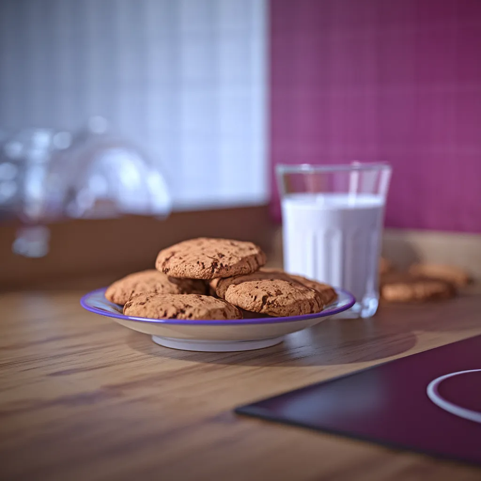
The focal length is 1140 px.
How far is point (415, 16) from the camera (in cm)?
118.1
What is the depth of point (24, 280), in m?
1.068
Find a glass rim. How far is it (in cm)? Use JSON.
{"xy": [329, 167], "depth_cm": 89.0}
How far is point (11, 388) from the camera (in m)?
0.673
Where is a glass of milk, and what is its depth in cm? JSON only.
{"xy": [335, 225], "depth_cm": 89.2}
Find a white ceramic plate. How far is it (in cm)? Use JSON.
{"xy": [215, 328], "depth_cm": 70.7}
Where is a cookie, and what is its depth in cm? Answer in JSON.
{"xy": [274, 275], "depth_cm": 78.4}
